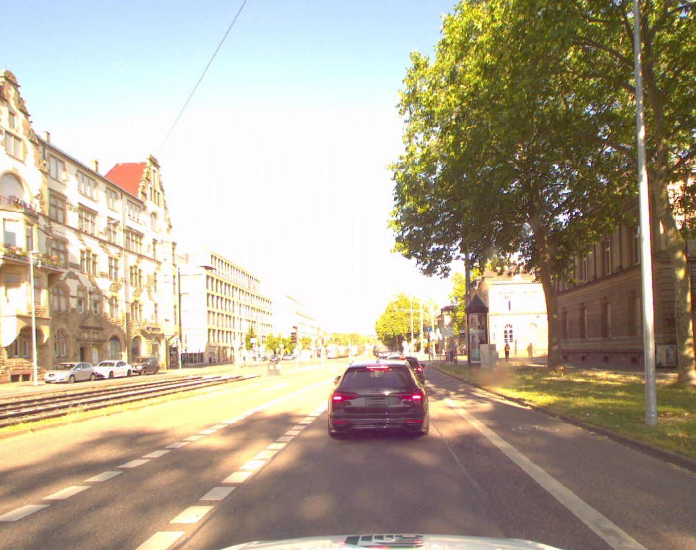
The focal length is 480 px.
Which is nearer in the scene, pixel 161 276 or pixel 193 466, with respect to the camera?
pixel 193 466

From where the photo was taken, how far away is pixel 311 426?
1013 cm

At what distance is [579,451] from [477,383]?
14147mm

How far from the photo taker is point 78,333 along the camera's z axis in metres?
42.4

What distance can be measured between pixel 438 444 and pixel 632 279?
923 inches

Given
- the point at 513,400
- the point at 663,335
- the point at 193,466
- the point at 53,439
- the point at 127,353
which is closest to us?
the point at 193,466

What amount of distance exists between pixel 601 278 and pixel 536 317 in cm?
3733

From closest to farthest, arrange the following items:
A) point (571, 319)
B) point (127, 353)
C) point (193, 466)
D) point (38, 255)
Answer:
point (193, 466) → point (571, 319) → point (38, 255) → point (127, 353)

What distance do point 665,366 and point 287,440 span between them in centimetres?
2125

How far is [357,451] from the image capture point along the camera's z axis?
7289 millimetres

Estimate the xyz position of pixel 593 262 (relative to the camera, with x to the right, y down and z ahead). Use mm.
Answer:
(16347, -794, 31296)

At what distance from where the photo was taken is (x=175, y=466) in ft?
21.6

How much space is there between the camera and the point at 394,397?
8.03 metres

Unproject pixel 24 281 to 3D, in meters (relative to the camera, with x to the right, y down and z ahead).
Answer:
(-22.41, 0.73, 35.29)

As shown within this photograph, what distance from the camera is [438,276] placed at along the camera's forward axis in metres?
26.1

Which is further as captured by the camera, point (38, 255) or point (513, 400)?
point (38, 255)

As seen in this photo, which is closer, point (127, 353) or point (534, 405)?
point (534, 405)

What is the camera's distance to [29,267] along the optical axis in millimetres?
35912

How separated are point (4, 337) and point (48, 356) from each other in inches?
189

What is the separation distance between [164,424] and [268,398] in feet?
20.1

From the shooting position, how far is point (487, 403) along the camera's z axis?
13.7 m

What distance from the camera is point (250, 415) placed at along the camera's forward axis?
11807 millimetres

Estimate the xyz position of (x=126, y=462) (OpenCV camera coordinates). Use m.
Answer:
(-3.20, 2.70, 6.83)
